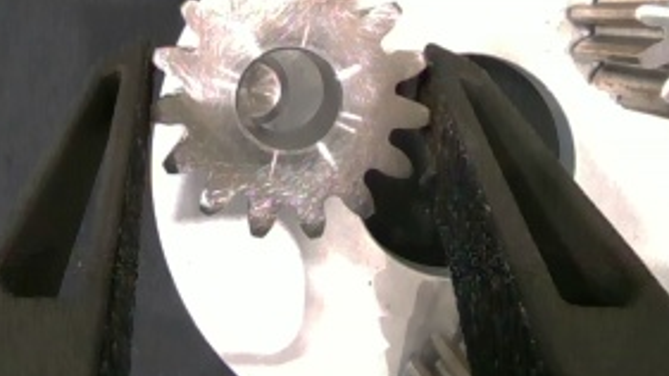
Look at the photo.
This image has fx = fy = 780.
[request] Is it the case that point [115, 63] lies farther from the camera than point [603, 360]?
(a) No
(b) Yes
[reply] (b)
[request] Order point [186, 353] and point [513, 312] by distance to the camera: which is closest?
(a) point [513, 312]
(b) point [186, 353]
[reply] (a)
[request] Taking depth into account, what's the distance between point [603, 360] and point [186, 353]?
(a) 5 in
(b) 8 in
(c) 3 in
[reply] (a)
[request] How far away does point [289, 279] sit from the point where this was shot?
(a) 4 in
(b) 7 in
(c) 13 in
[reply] (b)
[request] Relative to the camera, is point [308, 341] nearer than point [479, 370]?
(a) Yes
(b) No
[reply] (b)
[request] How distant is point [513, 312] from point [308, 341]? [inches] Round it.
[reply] 4 in
